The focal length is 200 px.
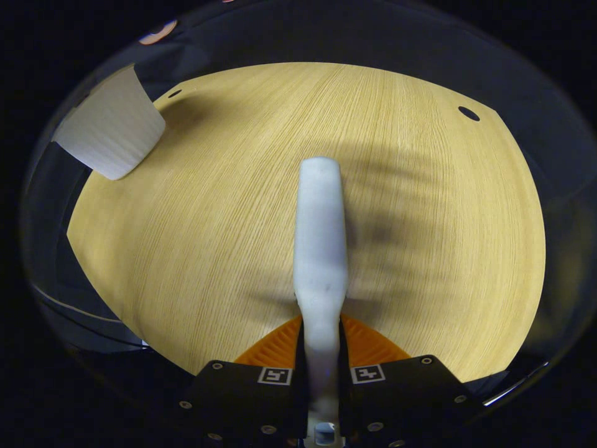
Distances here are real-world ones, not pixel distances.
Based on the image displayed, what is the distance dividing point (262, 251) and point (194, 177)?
0.428ft

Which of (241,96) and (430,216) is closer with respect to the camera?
(430,216)

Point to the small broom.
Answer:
(320, 236)

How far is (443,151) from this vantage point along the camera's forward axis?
0.183 meters

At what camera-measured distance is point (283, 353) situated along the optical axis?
0.272ft

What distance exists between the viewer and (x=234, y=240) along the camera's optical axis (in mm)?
175

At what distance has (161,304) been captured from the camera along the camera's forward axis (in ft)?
0.541

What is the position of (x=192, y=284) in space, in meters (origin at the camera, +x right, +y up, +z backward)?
(-0.101, -0.061, -0.167)

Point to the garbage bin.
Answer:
(114, 134)

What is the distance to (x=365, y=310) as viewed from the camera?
139 mm

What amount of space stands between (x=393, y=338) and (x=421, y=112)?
306 millimetres

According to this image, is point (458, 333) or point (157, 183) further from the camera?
point (157, 183)

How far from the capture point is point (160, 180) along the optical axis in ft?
0.719

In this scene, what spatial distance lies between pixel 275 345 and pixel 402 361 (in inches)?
2.59

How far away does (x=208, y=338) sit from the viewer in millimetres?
148

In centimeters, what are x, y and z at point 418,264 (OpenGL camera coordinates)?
(10.0, -3.6, -14.6)

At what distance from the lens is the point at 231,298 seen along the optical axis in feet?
0.519

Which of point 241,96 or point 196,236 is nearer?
point 196,236

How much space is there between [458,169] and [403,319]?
7.59 inches
